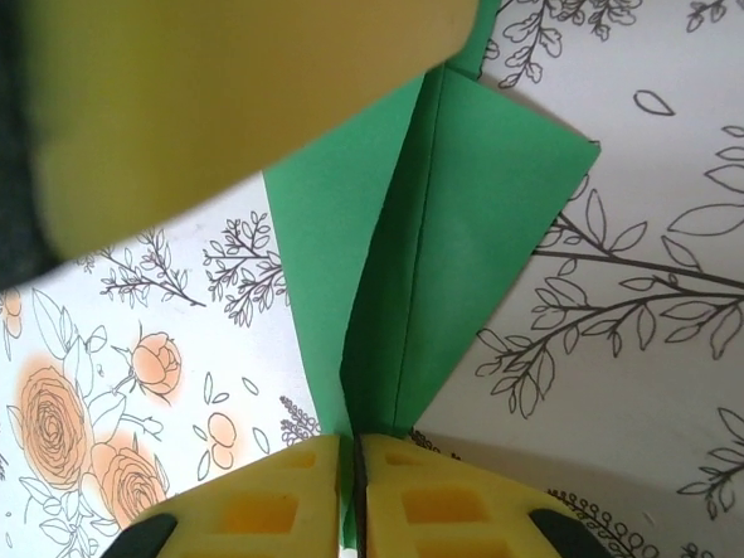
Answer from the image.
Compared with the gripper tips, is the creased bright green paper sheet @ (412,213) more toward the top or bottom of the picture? top
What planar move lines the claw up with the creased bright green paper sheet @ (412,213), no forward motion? 1.0 cm to the right, 4.5 cm up
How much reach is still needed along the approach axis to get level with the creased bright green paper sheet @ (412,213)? 1.0 cm
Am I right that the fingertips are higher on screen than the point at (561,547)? yes
